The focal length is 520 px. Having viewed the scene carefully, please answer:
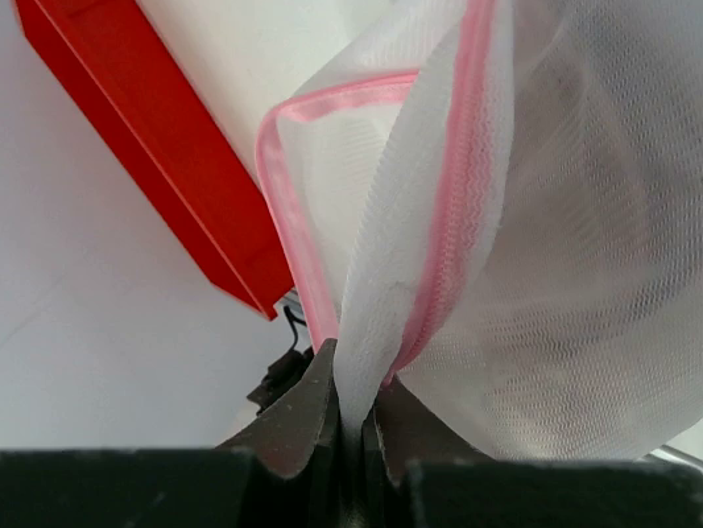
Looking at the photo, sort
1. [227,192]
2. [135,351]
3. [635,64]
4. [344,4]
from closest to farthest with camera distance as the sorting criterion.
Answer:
1. [635,64]
2. [344,4]
3. [227,192]
4. [135,351]

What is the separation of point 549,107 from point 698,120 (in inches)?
1.56

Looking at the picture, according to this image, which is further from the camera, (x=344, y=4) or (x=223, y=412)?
(x=223, y=412)

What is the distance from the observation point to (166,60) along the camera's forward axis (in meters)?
0.528

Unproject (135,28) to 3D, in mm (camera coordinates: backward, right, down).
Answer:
(-509, -210, -229)

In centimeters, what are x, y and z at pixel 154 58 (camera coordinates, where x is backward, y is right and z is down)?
(-52.1, -19.5, -20.4)

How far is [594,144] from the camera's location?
15.0 cm

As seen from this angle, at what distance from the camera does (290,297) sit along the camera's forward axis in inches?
28.84

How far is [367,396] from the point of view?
9.6cm

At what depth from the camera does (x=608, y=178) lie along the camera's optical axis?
150 millimetres

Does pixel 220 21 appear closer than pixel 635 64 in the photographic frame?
No

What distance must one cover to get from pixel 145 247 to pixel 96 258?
7.0 centimetres

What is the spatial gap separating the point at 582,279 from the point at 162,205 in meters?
0.717

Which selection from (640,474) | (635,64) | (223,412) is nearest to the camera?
(640,474)

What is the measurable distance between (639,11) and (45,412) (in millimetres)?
873

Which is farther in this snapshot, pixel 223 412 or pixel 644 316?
pixel 223 412

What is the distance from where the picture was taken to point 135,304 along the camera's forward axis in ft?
2.651

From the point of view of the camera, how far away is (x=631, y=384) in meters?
0.152

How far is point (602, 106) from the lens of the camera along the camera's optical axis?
14.7cm

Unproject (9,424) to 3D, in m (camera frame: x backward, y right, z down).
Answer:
(-0.748, -0.492, 0.231)

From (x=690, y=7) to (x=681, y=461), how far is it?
254 millimetres

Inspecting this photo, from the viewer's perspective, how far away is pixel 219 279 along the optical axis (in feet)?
2.612

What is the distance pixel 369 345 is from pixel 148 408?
0.841 meters
